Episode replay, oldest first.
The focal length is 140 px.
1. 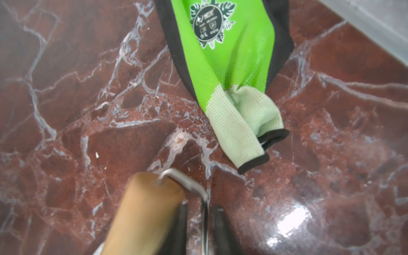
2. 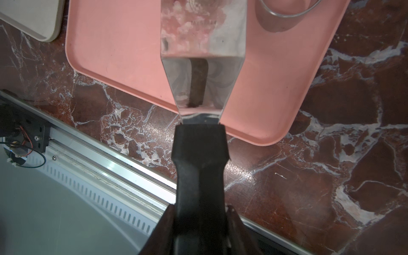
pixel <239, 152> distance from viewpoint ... 22.0 centimeters.
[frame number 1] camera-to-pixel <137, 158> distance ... 14.0 centimeters.
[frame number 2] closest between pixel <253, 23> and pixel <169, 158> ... Pixel <253, 23>.
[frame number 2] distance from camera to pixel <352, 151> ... 18.6 centimeters.
